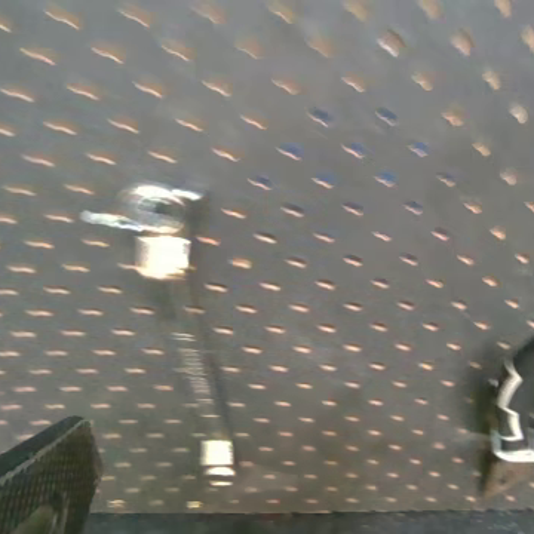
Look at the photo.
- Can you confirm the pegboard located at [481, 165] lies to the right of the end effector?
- Yes.
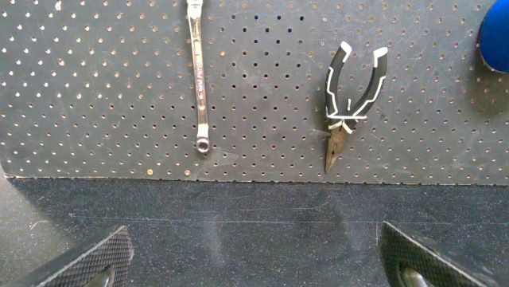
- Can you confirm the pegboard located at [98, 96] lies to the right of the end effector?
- No.
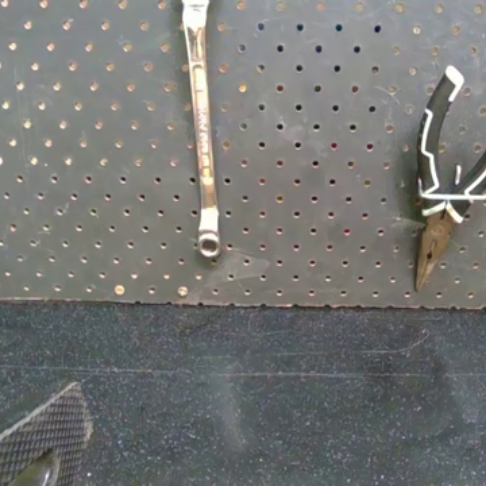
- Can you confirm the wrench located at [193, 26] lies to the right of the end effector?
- No.
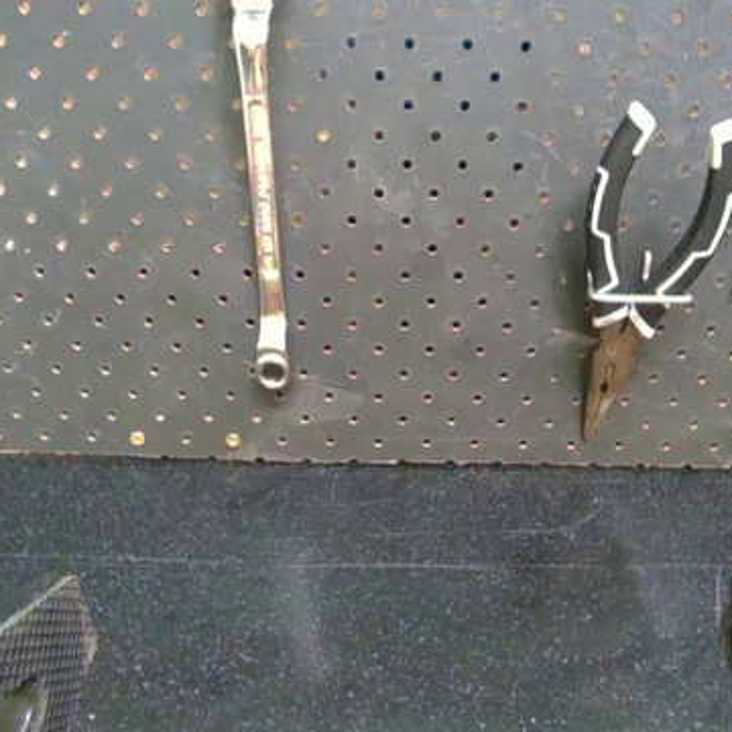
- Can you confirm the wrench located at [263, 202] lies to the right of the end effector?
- No.
